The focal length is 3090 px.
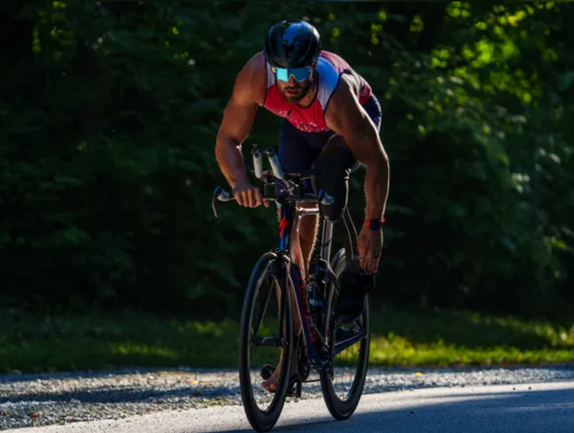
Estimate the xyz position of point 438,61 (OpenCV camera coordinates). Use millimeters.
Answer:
(2214, -2261, 45057)

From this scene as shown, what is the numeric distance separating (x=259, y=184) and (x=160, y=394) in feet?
67.6

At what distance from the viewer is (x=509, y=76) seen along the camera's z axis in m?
45.8

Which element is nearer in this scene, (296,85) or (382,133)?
(296,85)

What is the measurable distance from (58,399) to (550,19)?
27.2 meters

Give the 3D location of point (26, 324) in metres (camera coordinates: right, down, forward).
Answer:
(-2.94, 1.23, 35.01)

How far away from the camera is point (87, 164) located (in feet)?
125

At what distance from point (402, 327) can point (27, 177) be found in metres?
5.76

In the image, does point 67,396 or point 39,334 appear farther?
point 39,334

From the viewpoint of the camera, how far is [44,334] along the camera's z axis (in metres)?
32.8

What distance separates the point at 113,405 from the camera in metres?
18.8

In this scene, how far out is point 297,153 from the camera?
635 inches

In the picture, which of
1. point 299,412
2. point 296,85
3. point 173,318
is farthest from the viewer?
point 173,318

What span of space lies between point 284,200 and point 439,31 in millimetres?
30185

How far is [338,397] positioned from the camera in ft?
55.7

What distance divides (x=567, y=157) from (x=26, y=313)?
10433 mm

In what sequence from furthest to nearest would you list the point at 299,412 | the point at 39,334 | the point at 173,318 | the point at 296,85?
the point at 173,318 > the point at 39,334 > the point at 299,412 > the point at 296,85

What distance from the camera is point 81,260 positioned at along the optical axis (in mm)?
38758

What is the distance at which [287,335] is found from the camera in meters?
15.2

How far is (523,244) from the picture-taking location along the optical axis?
43.7 meters

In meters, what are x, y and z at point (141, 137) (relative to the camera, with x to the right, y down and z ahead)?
(-1.84, -0.99, 38.98)

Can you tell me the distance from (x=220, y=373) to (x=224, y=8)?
1493cm

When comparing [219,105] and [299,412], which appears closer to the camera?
[299,412]
